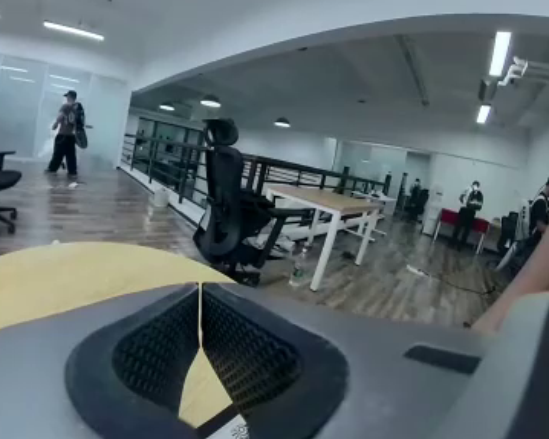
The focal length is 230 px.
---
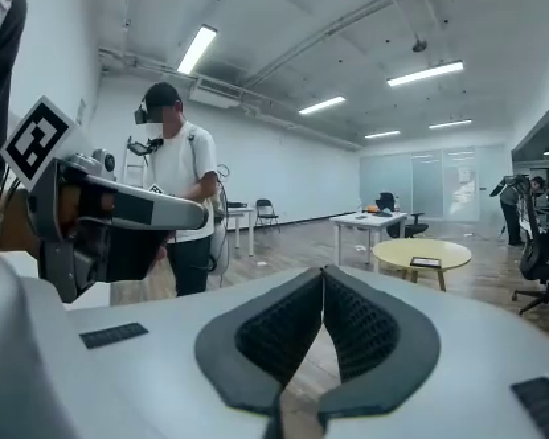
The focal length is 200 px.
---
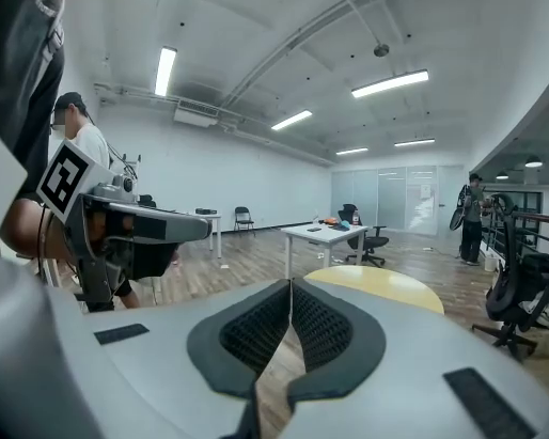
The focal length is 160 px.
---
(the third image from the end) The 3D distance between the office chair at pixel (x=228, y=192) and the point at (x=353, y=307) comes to 156cm.
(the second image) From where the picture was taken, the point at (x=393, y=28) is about 182cm away.
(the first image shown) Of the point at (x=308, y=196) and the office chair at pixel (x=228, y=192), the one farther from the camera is the point at (x=308, y=196).
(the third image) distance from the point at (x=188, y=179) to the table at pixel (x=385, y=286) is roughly 442cm
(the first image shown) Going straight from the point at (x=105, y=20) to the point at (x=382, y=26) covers 579cm.
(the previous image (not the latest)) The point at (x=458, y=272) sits 194cm from the camera.
